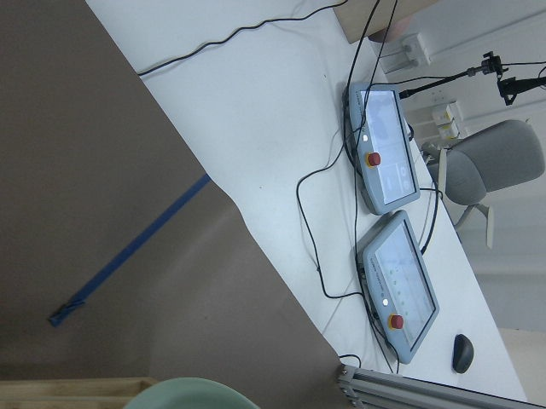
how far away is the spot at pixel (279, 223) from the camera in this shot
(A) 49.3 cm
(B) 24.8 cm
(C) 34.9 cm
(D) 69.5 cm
D
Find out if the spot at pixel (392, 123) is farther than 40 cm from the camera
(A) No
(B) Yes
B
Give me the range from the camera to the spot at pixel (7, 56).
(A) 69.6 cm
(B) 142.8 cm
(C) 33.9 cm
C
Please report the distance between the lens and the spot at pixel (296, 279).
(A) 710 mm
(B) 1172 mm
A
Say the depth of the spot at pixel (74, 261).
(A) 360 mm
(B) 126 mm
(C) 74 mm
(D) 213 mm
A
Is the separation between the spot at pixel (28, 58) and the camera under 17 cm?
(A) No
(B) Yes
A
